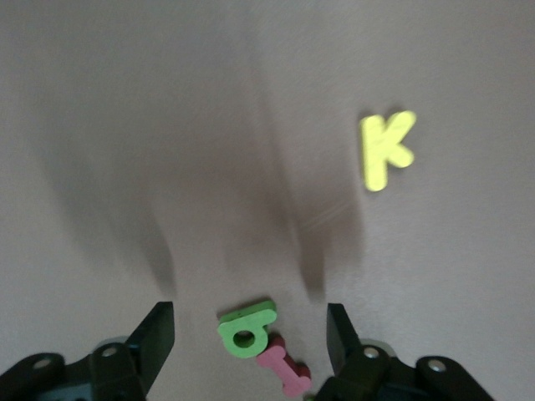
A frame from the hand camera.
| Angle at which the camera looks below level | 77 degrees |
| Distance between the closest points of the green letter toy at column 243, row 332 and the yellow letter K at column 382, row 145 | 7.4 cm |
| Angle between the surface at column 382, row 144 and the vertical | 87 degrees |
